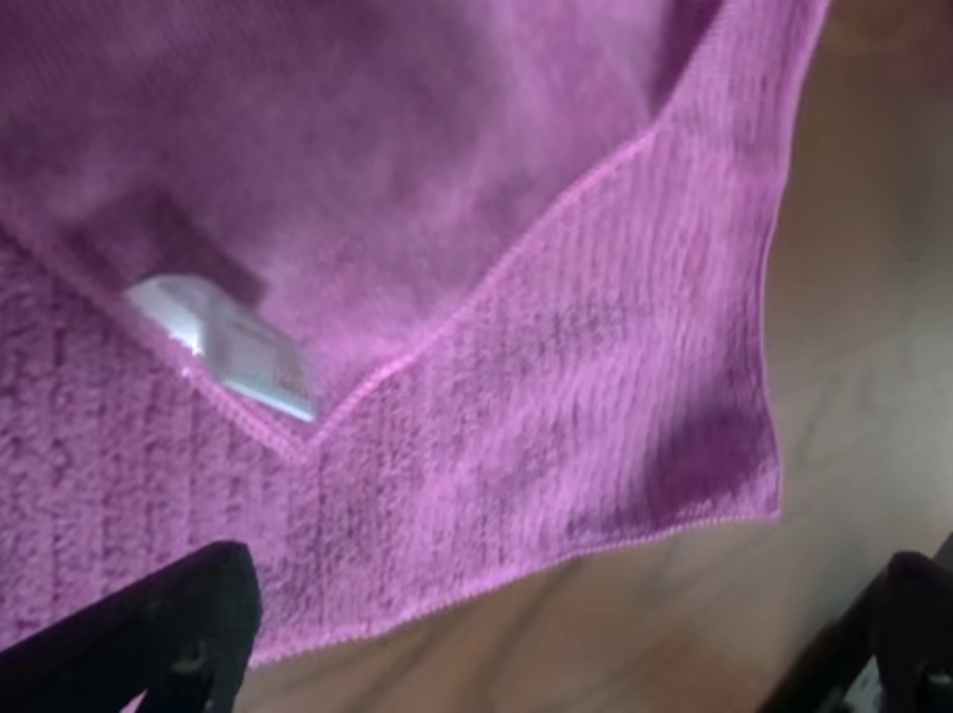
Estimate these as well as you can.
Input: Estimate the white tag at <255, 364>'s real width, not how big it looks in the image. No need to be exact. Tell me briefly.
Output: The physical width of the white tag at <255, 364> comes out to 14 millimetres.
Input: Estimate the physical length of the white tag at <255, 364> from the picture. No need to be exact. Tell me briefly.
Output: The real-world length of the white tag at <255, 364> comes to approximately 43 millimetres.
